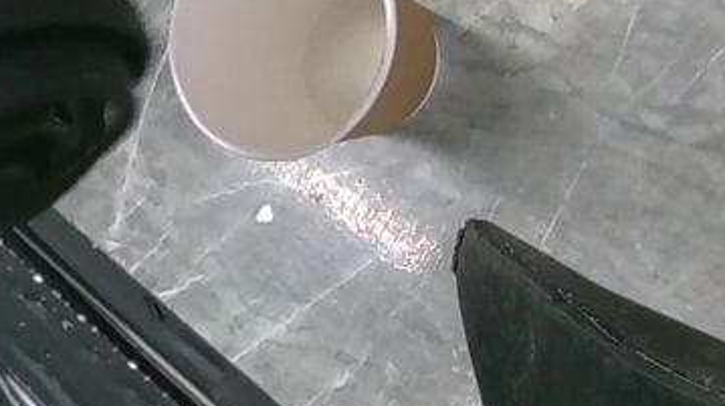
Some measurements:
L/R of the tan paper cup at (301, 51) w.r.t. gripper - Right.
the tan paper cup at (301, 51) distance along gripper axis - 185mm.
